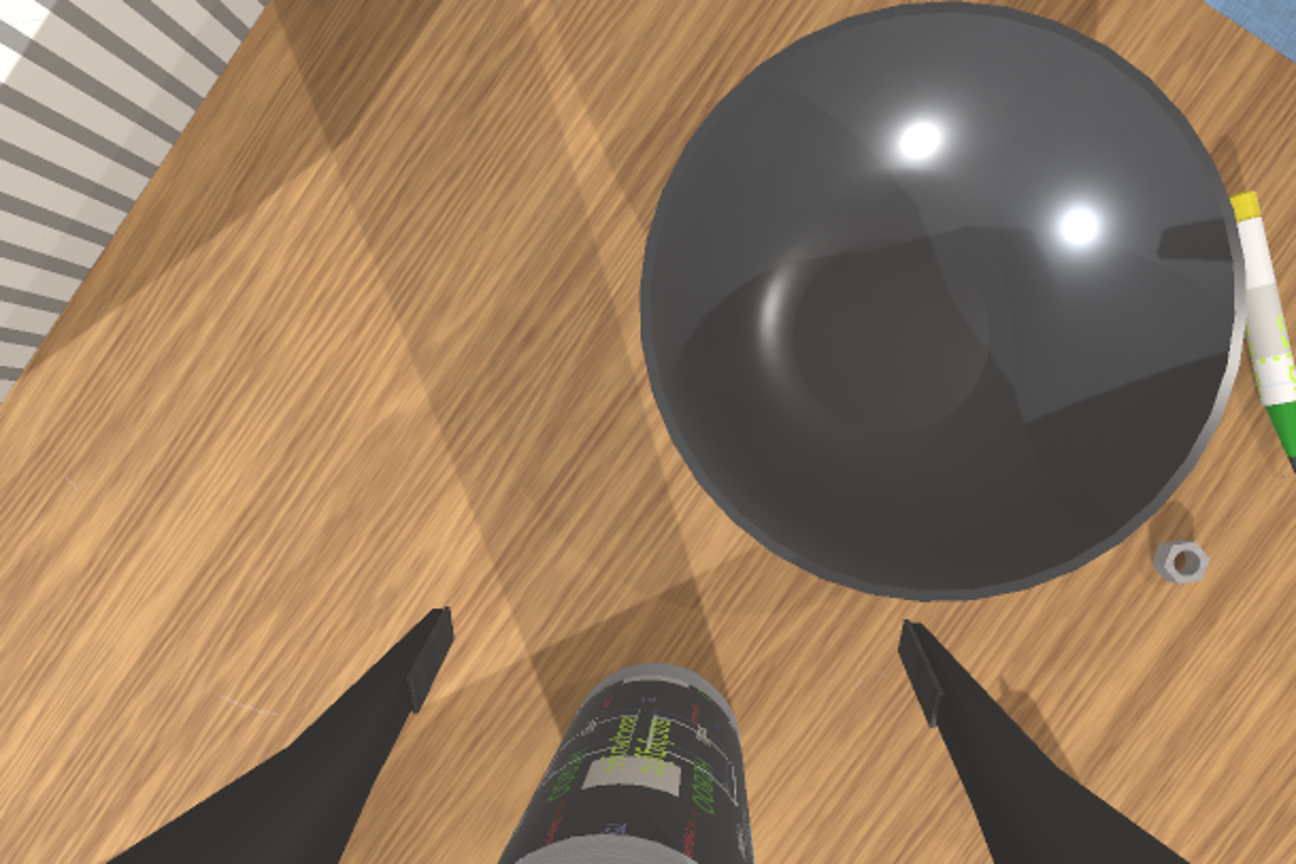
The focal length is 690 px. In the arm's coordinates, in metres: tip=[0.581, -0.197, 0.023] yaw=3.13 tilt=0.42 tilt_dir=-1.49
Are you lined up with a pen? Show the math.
Pen: pixel (1267, 328)
Where the gripper would land: (692, 545)
Gap right in the image ~ 0.182 m
Gap up in the image ~ 0.078 m
Image right, in the arm's axes = (cos(yaw), sin(yaw)) = (cos(3.13), sin(3.13)) = (-1.000, 0.012)
Image up, in the arm's axes = (-sin(yaw), cos(yaw)) = (-0.012, -1.000)
Move = gap right * image right + gap up * image up = 0.182 * (-1.000, 0.012) + 0.078 * (-0.012, -1.000) = (-0.183, -0.076) m
Goal = tip + move = (0.581, -0.197) + (-0.183, -0.076) = (0.398, -0.273) m
Distance to move = sqrt((-0.183)**2 + (-0.076)**2) = 0.198 m
Lined up (within 0.02 m)? 0.198 >= 0.02, so no
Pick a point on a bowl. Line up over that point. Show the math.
Bowl: pixel (943, 301)
Where the gripper would land: (692, 545)
Gap right in the image ~ 0.081 m
Gap up in the image ~ 0.086 m
Image right, in the arm's axes = (cos(yaw), sin(yaw)) = (cos(3.13), sin(3.13)) = (-1.000, 0.012)
Image up, in the arm's axes = (-sin(yaw), cos(yaw)) = (-0.012, -1.000)
Move = gap right * image right + gap up * image up = 0.081 * (-1.000, 0.012) + 0.086 * (-0.012, -1.000) = (-0.082, -0.085) m
Goal = tip + move = (0.581, -0.197) + (-0.082, -0.085) = (0.499, -0.282) m
Distance to move = sqrt((-0.082)**2 + (-0.085)**2) = 0.118 m
Lined up already (within 0.02 m)? 0.118 >= 0.02, so no
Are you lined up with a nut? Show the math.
Nut: pixel (1192, 560)
Where the gripper would land: (692, 545)
Gap right in the image ~ 0.167 m
Gap up in the image ~ 0.002 m
Image right, in the arm's axes = (cos(yaw), sin(yaw)) = (cos(3.13), sin(3.13)) = (-1.000, 0.012)
Image up, in the arm's axes = (-sin(yaw), cos(yaw)) = (-0.012, -1.000)
Move = gap right * image right + gap up * image up = 0.167 * (-1.000, 0.012) + 0.002 * (-0.012, -1.000) = (-0.167, 0.000) m
Goal = tip + move = (0.581, -0.197) + (-0.167, 0.000) = (0.414, -0.197) m
Distance to move = sqrt((-0.167)**2 + 0.000**2) = 0.167 m
Lined up (within 0.02 m)? 0.167 >= 0.02, so no
